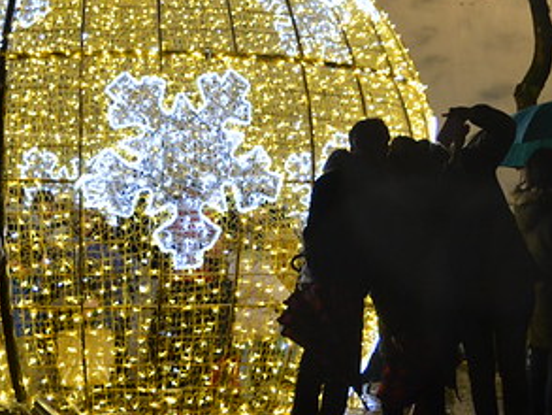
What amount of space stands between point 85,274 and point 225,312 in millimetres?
924

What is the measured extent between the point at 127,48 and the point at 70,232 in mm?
1239

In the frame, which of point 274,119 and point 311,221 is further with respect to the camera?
point 274,119

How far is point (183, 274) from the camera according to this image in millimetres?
7843

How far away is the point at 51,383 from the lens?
26.2 ft

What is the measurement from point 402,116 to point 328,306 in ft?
8.16

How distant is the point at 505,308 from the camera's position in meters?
6.67

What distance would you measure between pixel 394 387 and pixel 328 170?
1211 millimetres

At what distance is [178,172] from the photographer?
785cm

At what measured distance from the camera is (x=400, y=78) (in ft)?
29.6

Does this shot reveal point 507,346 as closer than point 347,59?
Yes

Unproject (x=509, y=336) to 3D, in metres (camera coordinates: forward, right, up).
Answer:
(6.72, 1.21, -0.67)

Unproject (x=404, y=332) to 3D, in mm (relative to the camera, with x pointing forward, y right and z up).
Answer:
(6748, 672, -663)

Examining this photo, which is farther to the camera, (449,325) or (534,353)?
(534,353)

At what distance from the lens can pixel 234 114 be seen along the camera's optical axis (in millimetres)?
8016

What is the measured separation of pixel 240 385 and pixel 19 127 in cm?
221

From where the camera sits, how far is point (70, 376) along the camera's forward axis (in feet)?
26.0

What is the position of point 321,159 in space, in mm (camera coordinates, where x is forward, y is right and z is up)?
(8257, 291, 314)

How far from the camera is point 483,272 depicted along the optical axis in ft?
21.8

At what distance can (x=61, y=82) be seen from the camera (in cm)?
787

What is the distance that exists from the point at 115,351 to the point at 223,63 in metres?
1.96
